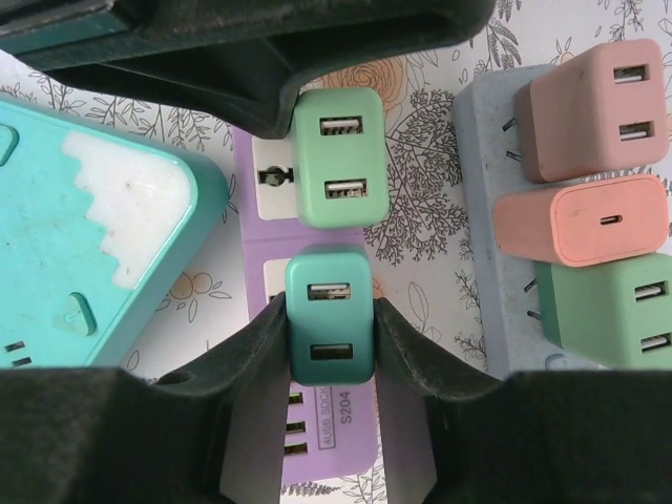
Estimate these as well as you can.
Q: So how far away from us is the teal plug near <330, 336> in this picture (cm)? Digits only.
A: 12.2
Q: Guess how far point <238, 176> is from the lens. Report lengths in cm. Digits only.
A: 16.1
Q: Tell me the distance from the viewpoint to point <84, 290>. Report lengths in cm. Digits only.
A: 14.6
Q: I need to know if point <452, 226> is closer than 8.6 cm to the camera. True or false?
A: false
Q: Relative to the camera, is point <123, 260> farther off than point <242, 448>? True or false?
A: true
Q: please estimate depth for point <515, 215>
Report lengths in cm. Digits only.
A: 15.9
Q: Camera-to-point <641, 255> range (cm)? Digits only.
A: 14.0
